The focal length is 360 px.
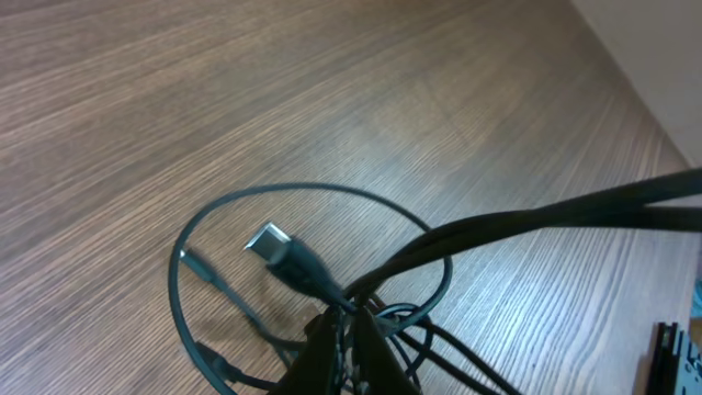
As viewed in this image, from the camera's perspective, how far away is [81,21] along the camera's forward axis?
9.69 inches

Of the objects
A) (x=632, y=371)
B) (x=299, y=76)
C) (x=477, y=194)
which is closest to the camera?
(x=299, y=76)

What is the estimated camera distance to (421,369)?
0.942 ft

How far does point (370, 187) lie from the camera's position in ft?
1.042

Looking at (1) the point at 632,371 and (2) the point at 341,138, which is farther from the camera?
(1) the point at 632,371

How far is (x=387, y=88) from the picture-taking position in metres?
0.364

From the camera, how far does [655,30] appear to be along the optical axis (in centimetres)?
60.5

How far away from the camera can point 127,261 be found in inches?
8.54

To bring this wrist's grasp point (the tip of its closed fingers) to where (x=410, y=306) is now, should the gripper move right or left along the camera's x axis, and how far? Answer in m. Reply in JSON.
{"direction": "right", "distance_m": 0.050}

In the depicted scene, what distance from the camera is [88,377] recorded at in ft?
0.633

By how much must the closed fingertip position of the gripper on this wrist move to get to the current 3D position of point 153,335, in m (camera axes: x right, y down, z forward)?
(-0.118, 0.048, 0.117)

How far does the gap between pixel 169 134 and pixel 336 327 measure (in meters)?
0.226

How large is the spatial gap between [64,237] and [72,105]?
0.087 meters

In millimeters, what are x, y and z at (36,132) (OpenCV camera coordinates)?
(-193, -41, 215)

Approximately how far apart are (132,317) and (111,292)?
1.9cm

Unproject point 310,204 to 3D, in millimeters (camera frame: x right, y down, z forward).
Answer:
(-33, 5, 286)

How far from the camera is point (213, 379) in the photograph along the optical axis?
219mm

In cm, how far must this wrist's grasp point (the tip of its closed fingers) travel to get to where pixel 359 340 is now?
2.2

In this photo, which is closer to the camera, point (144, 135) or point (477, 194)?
point (144, 135)

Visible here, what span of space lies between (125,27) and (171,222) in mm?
151

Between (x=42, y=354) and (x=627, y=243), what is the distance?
2.065 ft

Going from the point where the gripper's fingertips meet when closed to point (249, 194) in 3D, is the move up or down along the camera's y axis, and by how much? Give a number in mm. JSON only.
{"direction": "up", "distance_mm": 37}

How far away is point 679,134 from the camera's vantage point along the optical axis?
663mm

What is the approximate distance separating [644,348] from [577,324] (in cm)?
12.9

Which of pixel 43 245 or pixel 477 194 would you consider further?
pixel 477 194

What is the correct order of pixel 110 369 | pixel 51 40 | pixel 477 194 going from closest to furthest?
1. pixel 110 369
2. pixel 51 40
3. pixel 477 194

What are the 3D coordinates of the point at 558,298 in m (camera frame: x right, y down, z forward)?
(0.229, 0.111, 0.389)
